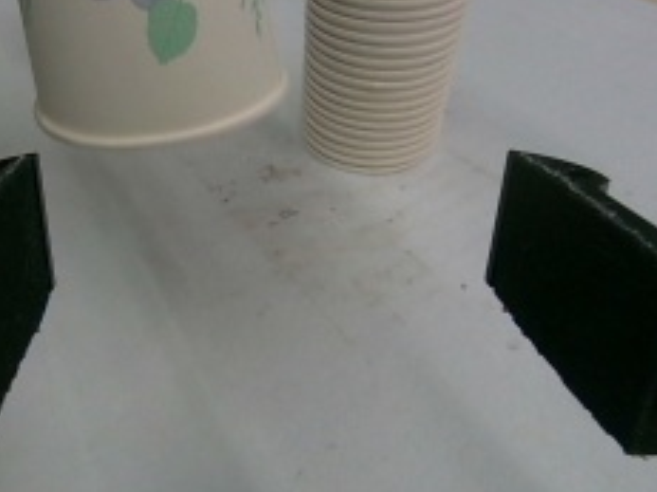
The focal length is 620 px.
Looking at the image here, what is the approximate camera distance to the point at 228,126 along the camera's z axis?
0.475 ft

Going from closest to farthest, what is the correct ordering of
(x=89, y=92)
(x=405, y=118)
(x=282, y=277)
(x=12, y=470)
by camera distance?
(x=89, y=92)
(x=12, y=470)
(x=282, y=277)
(x=405, y=118)

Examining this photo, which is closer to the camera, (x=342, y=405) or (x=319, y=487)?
(x=319, y=487)

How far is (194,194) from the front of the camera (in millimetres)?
297

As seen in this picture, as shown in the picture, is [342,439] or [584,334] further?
[342,439]

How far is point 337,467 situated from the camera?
20.5 cm

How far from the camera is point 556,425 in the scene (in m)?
0.22

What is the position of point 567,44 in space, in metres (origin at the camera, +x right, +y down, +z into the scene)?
(0.151, -0.130, 0.424)

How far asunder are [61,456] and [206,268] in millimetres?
96

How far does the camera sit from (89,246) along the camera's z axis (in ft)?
0.88

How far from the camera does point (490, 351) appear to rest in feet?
0.80

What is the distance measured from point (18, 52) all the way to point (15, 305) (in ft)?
1.23

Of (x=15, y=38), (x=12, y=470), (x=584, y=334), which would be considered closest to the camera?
(x=584, y=334)

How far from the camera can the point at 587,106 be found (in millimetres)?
370

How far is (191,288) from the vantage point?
10.00 inches

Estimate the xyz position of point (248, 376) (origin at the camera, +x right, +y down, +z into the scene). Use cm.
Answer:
(-3.0, 4.8, 22.6)

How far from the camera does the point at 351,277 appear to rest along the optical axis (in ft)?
0.87

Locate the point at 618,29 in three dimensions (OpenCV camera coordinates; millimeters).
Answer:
(189, -144, 441)

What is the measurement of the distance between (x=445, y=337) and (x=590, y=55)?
0.26 m

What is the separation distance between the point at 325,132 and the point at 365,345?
11.7 centimetres

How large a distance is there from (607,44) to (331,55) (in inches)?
9.04

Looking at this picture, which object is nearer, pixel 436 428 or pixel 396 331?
pixel 436 428
